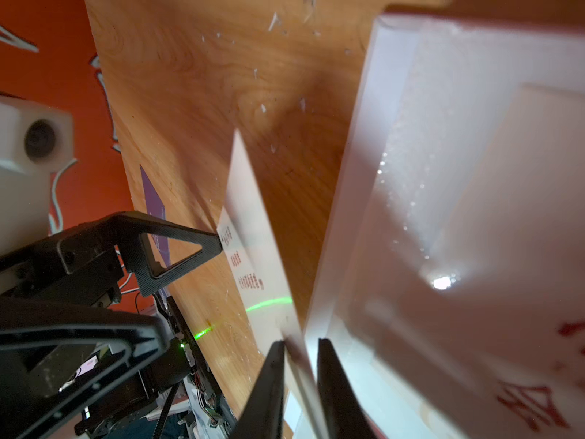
| the spot at (389, 97) depth estimate | 0.068 meters |
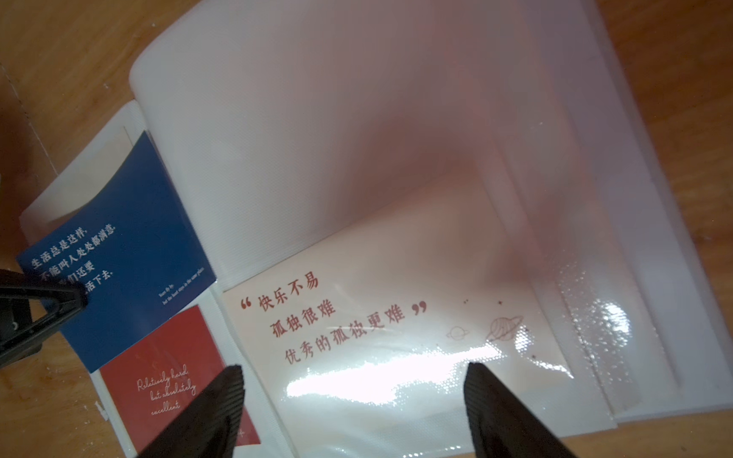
| the spot at (394, 279) depth estimate | 0.140 meters |
